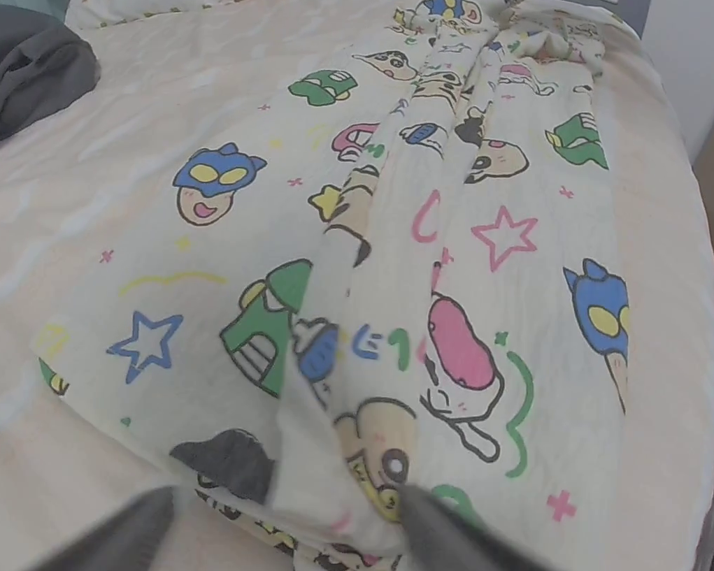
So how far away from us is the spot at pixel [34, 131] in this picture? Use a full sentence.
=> Seen from the camera, the spot at pixel [34, 131] lies at a depth of 27.9 cm.
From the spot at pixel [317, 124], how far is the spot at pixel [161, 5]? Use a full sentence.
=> The actual distance between the spot at pixel [317, 124] and the spot at pixel [161, 5] is close to 75.2 cm.
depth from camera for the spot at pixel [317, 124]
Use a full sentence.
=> From where the picture was taken, the spot at pixel [317, 124] is about 20.3 cm away.
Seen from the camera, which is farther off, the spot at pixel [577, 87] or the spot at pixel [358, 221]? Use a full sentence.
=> Between the spot at pixel [577, 87] and the spot at pixel [358, 221], the greater distance from the camera belongs to the spot at pixel [577, 87].
